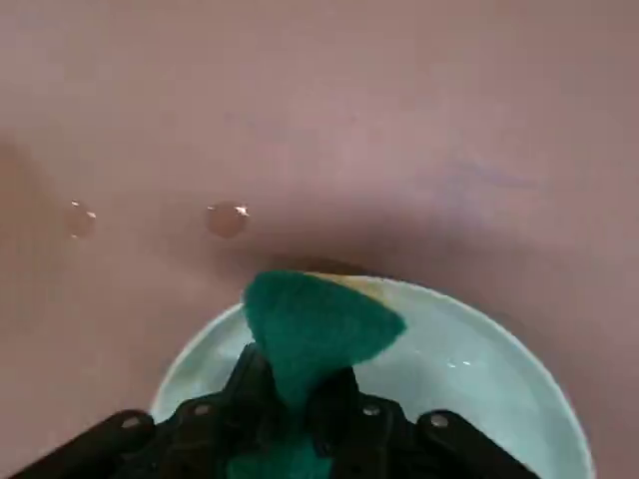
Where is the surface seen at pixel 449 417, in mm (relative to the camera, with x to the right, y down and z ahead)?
(33, 45, 99)

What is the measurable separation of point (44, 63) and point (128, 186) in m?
0.067

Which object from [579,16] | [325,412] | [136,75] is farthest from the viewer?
[136,75]

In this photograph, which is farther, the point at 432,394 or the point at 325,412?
the point at 432,394

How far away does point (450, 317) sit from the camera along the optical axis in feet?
0.504

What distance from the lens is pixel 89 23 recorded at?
0.168 m

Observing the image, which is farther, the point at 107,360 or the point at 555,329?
the point at 107,360

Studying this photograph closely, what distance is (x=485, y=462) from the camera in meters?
0.083

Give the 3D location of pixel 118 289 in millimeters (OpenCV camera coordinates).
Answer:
(-96, 22, 181)

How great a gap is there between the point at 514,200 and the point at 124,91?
17.3 cm

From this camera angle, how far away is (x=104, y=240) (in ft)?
0.589

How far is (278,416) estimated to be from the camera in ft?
0.377

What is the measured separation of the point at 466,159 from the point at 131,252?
0.504 ft

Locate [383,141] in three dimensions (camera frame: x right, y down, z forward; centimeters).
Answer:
(2.5, -4.2, 15.8)

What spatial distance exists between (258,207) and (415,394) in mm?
106

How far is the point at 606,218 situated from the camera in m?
0.151

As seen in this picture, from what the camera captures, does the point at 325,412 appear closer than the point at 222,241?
Yes

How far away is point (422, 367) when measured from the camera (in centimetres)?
16.4

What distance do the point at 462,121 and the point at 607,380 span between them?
0.401 feet

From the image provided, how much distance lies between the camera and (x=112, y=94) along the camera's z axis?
0.560ft

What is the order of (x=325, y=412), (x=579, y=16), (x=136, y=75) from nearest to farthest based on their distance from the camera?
1. (x=325, y=412)
2. (x=579, y=16)
3. (x=136, y=75)

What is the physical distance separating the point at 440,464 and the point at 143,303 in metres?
0.145

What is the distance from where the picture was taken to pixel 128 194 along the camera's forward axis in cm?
17.5
